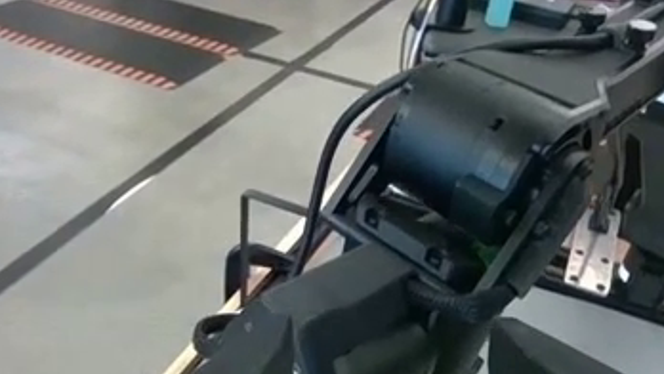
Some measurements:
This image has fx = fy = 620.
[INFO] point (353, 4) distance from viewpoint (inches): 149.4
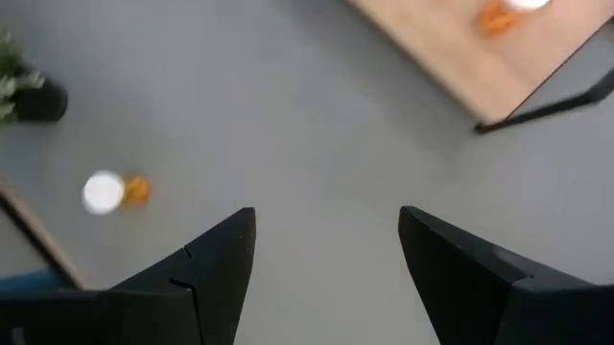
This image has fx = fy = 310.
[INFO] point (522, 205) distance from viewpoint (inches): 14.5
